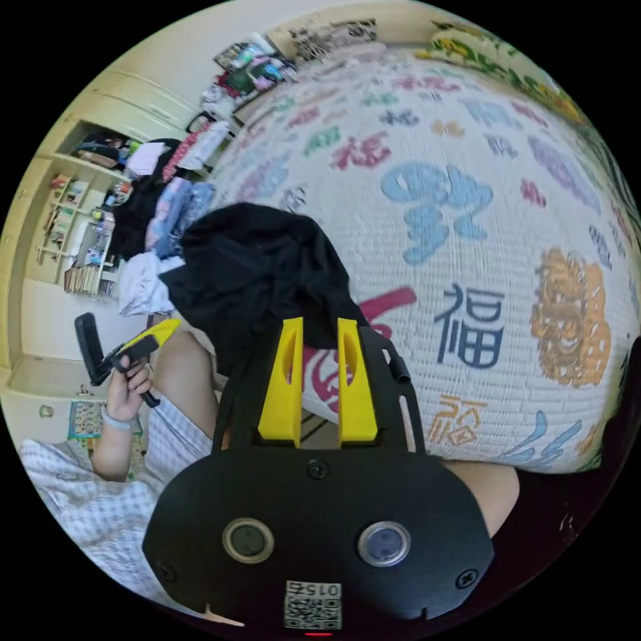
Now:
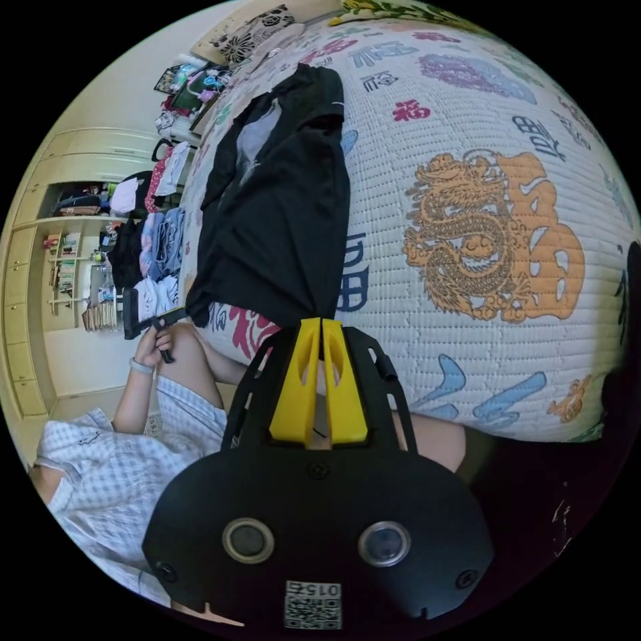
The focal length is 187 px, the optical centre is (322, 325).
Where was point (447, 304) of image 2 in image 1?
[548, 371]
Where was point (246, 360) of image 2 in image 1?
hidden
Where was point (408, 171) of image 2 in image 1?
[535, 251]
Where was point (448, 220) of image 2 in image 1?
[557, 306]
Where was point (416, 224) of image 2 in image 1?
[540, 302]
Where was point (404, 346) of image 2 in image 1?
[517, 404]
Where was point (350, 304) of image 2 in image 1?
[482, 360]
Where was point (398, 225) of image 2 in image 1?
[528, 297]
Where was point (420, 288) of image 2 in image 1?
[536, 356]
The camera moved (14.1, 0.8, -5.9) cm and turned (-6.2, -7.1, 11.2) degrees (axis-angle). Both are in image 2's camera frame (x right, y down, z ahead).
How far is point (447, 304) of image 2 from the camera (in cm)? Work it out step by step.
In image 1: (548, 371)
Lens distortion: too large to triangulate
Depth ~ 12.6 cm
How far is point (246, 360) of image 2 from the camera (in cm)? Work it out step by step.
In image 1: hidden, so can't triangulate
Depth ~ 32.3 cm
